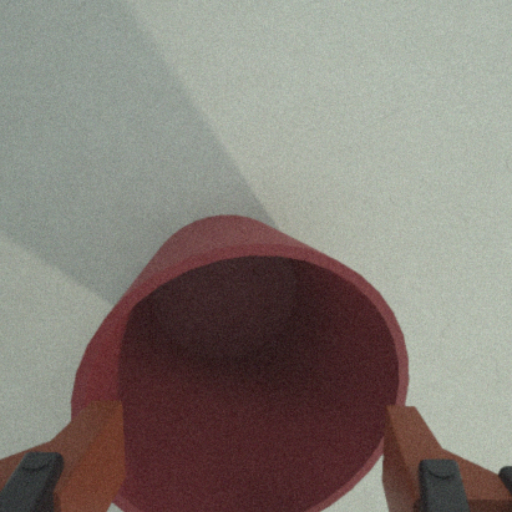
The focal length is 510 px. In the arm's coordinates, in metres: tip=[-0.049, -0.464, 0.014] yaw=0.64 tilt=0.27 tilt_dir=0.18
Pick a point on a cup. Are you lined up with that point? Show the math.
Cup: pixel (244, 380)
Going straight down, the gripper lands at: (220, 284)
Error right in the image ≈ 0.008 m
Error up in the image ≈ -0.035 m
Image right, in the arm's axes = (cos(yaw), sin(yaw)) = (cos(0.64), sin(0.64)) = (0.802, 0.597)
Image up, in the arm's axes = (-sin(yaw), cos(yaw)) = (-0.597, 0.802)
Move = error right * image right + error up * image up = 0.008 * (0.802, 0.597) + (-0.035) * (-0.597, 0.802) = (0.027, -0.023) m
Target = tip + move = (-0.049, -0.464) + (0.027, -0.023) = (-0.022, -0.487) m
Length of the move = sqrt(0.027^2 + (-0.023)^2) = 0.035 m
Lined up (within 0.02 m)? 0.035 >= 0.02, so no
